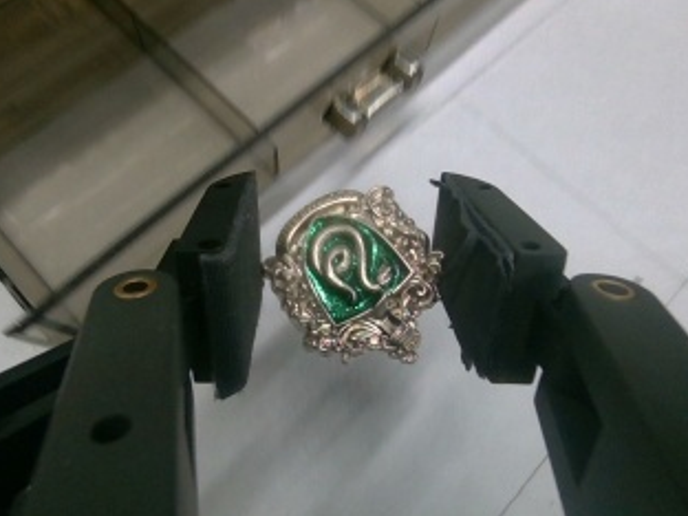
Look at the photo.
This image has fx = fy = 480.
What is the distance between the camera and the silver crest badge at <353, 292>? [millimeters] 94 millimetres.
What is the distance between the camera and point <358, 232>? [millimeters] 97 millimetres.
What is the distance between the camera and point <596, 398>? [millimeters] 65 millimetres.
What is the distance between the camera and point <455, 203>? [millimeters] 98 millimetres.
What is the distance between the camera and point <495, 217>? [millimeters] 90 millimetres.
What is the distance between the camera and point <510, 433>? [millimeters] 133 millimetres.
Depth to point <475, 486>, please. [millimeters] 127 millimetres.
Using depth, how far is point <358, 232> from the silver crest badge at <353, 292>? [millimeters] 12 millimetres.
